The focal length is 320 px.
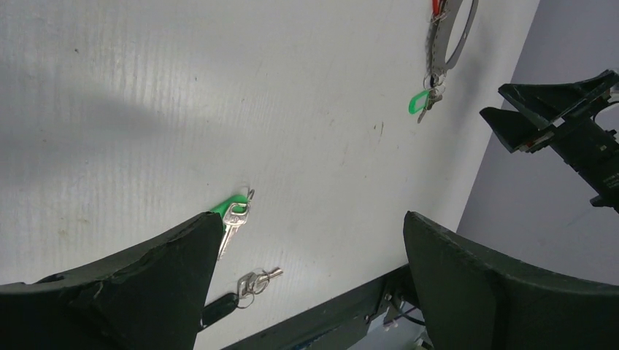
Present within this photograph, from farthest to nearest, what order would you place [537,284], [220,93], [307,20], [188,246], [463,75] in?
[463,75] > [307,20] > [220,93] > [188,246] > [537,284]

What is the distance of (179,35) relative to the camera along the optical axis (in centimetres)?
19.2

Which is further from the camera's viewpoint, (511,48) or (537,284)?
(511,48)

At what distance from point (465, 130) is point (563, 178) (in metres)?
0.270

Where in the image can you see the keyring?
[452, 37]

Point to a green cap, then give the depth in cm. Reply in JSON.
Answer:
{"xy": [237, 199], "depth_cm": 26.1}

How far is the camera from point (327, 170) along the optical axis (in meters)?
0.343

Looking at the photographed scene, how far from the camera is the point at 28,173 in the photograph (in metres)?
0.158

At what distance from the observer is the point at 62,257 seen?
18.0cm

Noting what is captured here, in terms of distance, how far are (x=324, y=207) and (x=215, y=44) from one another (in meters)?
0.207

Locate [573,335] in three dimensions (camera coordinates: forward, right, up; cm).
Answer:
(5.4, 4.5, -2.7)

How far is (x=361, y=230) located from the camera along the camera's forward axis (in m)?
0.439

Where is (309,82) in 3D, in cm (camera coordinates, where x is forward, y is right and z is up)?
(28.5, -0.3, 8.6)

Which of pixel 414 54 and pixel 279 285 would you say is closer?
pixel 279 285

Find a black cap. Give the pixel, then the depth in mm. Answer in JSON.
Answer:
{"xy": [220, 309], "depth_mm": 281}

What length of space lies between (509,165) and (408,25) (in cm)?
54.3

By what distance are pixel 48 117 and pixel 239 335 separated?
251 mm

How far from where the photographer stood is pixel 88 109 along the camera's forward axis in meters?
0.169

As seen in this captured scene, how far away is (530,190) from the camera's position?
732 millimetres

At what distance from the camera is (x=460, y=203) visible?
0.748 meters
